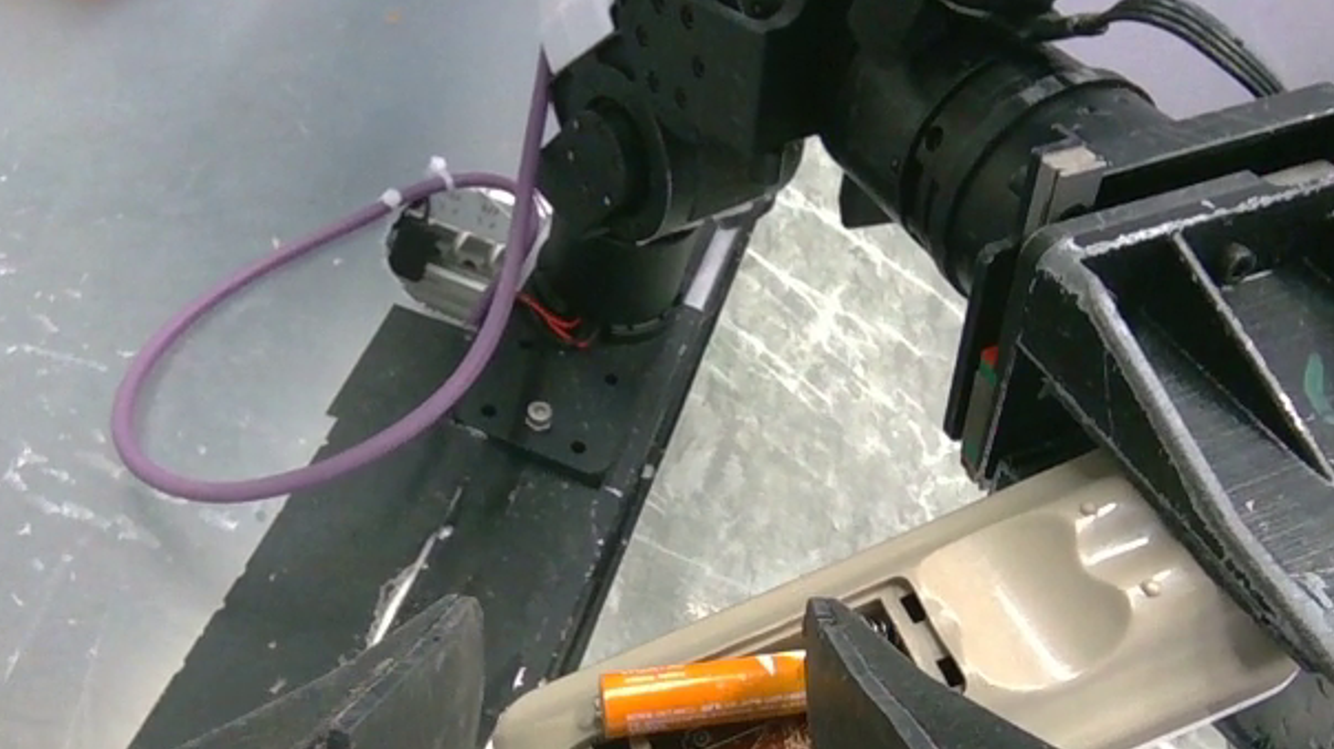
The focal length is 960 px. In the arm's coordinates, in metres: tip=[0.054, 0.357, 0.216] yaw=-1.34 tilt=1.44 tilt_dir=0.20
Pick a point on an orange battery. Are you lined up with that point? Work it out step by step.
Orange battery: pixel (745, 688)
Where the gripper would land, going straight down: (615, 667)
Gap right in the image: about 0.019 m
Gap up in the image: about -0.007 m
Image right, in the arm's axes = (cos(yaw), sin(yaw)) = (cos(-1.34), sin(-1.34)) = (0.229, -0.973)
Image up, in the arm's axes = (-sin(yaw), cos(yaw)) = (0.973, 0.229)
Move = gap right * image right + gap up * image up = 0.019 * (0.229, -0.973) + (-0.007) * (0.973, 0.229) = (-0.002, -0.020) m
Goal = tip + move = (0.054, 0.357) + (-0.002, -0.020) = (0.052, 0.337) m
Length of the move = sqrt((-0.002)^2 + (-0.020)^2) = 0.02010 m
Lined up (within 0.02 m)? 0.02010 >= 0.02, so no
